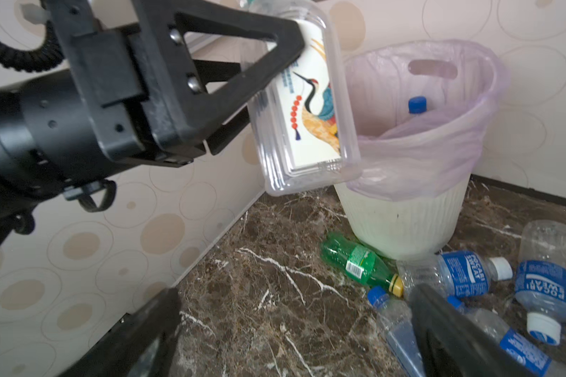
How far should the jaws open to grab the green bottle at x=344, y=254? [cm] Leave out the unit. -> 5.8
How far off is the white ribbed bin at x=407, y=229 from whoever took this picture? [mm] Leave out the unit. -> 384
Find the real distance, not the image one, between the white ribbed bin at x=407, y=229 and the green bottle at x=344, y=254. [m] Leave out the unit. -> 0.127
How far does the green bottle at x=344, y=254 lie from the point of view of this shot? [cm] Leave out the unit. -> 44.9
